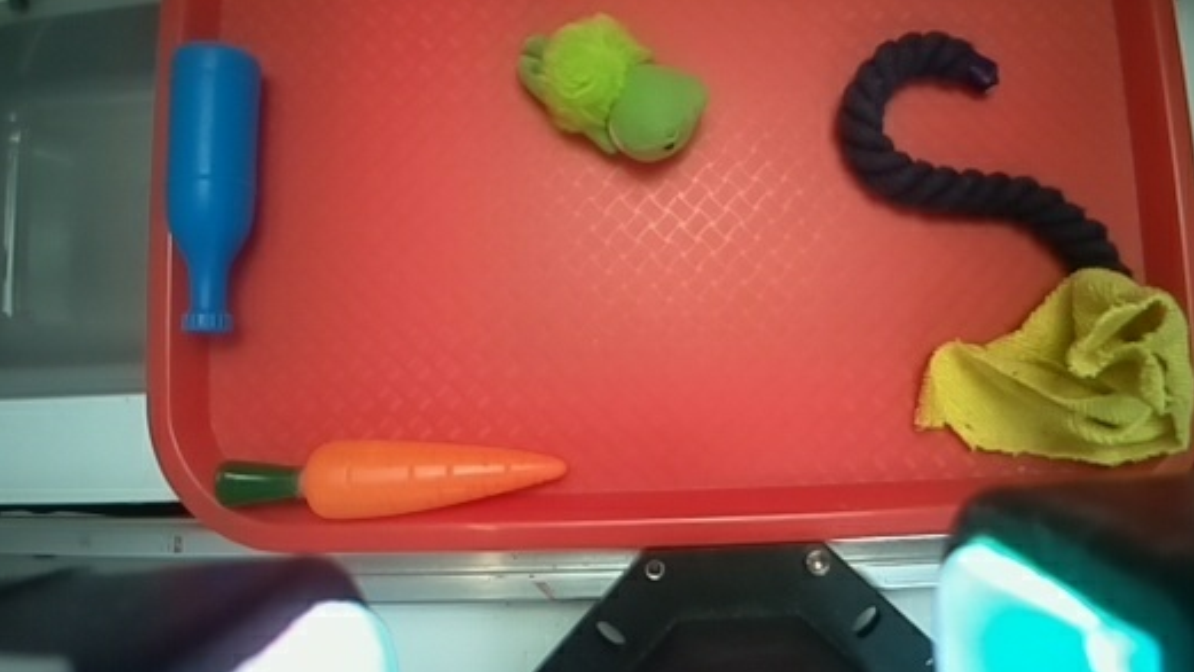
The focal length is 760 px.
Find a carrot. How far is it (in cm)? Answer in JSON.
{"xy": [413, 473], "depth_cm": 27.6}
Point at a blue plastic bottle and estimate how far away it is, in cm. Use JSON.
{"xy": [214, 177], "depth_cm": 28.1}
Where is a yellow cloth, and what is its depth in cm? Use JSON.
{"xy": [1069, 368], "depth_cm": 28.2}
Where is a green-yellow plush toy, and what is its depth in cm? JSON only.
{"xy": [619, 90], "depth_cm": 29.1}
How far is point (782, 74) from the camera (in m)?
0.31
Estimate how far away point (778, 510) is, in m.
0.28
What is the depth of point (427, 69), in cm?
30.8
